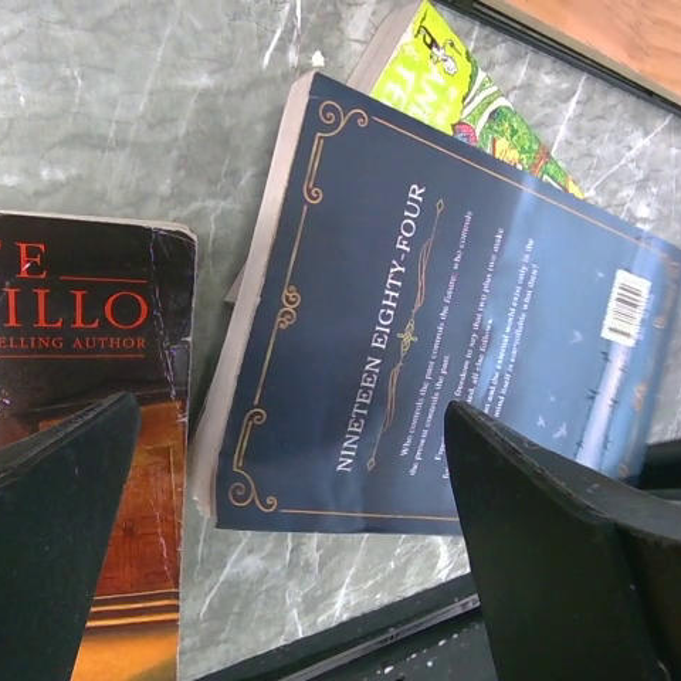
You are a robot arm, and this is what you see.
<question>I'm about to grab the dark blue book at x=420, y=277. How wide is it?</question>
<answer>~14.7 cm</answer>
<question>Camera-to-dark blue book at x=420, y=277 range?</question>
<answer>~19.9 cm</answer>
